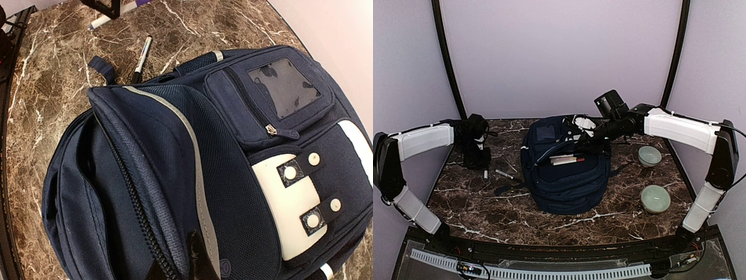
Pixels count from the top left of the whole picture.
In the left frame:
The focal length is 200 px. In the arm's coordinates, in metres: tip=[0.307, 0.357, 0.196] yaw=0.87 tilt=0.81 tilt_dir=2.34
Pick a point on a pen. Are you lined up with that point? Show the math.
Pen: pixel (141, 55)
Where the gripper would land if it went straight down: (181, 241)
Gap right in the picture ≈ -0.058 m
Gap up in the picture ≈ 0.289 m
Picture right, in the arm's axes = (cos(yaw), sin(yaw)) = (cos(0.87), sin(0.87)) = (0.645, 0.764)
Picture up, in the arm's axes = (-sin(yaw), cos(yaw)) = (-0.764, 0.645)
Move = gap right · picture right + gap up · picture up = -0.058 · (0.645, 0.764) + 0.289 · (-0.764, 0.645) = (-0.258, 0.142) m
Target = tip + move = (0.307, 0.357) + (-0.258, 0.142) = (0.049, 0.499) m
Length of the move = √((-0.258)² + 0.142²) = 0.294 m
Lined up (within 0.02 m)? 0.294 ≥ 0.02, so no
